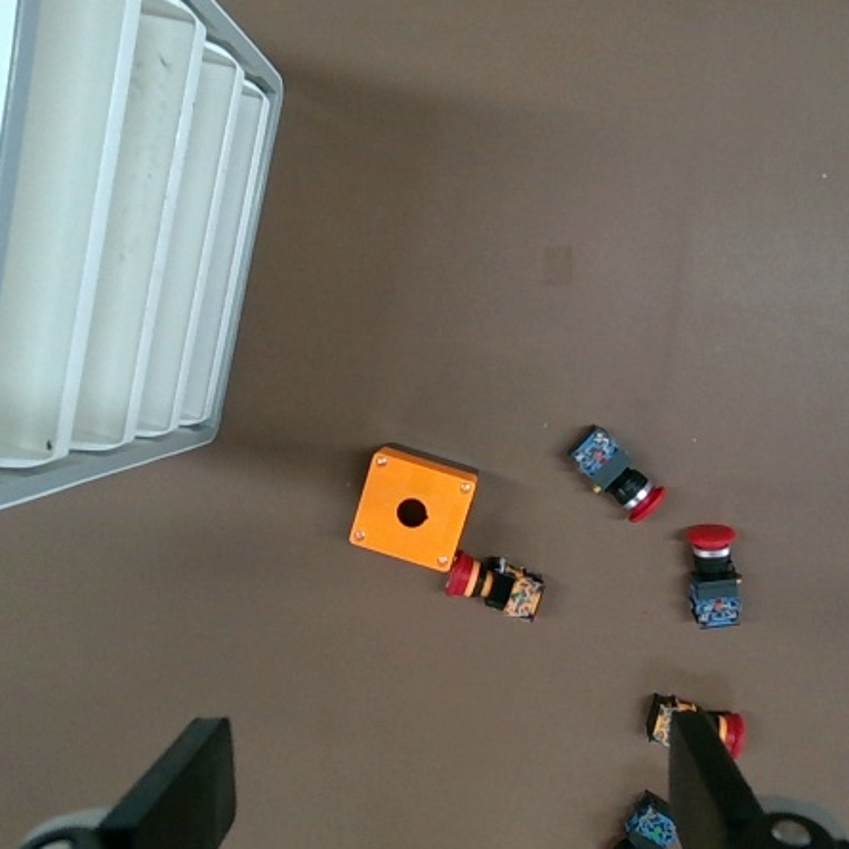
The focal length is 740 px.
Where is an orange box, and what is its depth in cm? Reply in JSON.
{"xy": [413, 510], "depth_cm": 54.9}
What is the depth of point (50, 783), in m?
0.639
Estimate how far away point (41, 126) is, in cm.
33.3
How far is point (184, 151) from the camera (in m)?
0.422
